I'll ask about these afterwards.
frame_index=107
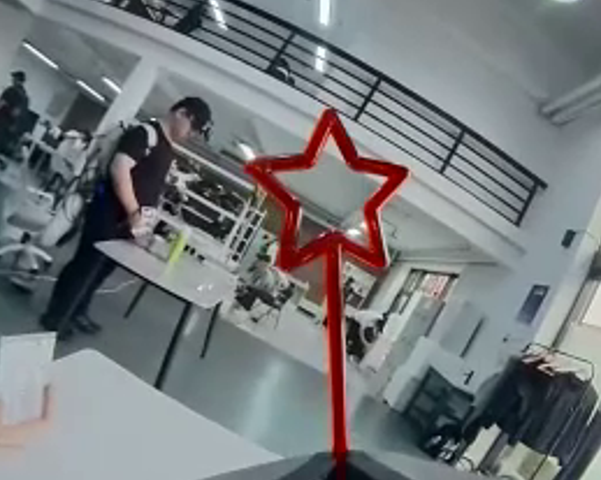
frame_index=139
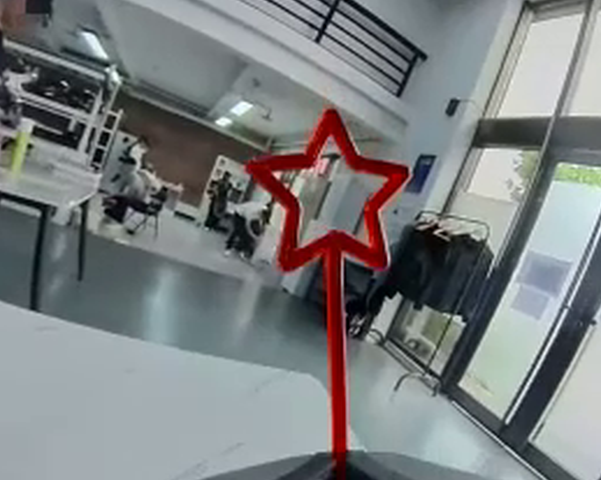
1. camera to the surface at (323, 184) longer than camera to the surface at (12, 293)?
Yes
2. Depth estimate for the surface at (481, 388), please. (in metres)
2.56
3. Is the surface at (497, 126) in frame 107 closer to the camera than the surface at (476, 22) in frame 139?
No
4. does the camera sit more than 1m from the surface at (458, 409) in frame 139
Yes
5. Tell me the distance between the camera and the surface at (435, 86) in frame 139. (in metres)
4.01
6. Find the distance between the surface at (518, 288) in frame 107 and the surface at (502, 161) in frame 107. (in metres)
1.79
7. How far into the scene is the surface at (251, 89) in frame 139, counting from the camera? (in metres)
5.02
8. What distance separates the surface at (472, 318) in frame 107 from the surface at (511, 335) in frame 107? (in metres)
0.77
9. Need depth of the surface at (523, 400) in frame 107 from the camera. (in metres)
2.40
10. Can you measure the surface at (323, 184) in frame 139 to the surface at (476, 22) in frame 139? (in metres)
2.87
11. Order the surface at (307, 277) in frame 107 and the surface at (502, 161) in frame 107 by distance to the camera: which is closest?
surface at (502, 161) in frame 107
